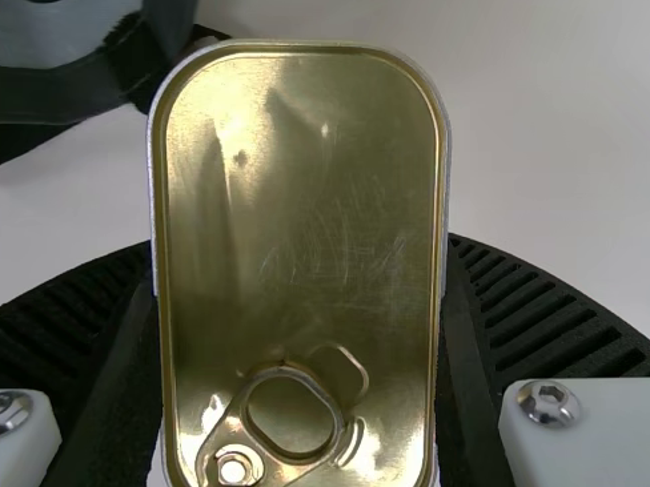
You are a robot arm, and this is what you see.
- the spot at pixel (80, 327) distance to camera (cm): 8.8
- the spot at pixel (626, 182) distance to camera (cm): 25.0
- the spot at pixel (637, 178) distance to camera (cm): 25.0
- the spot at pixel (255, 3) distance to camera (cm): 24.9
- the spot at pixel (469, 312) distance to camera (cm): 8.9
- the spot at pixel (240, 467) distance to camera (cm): 9.7
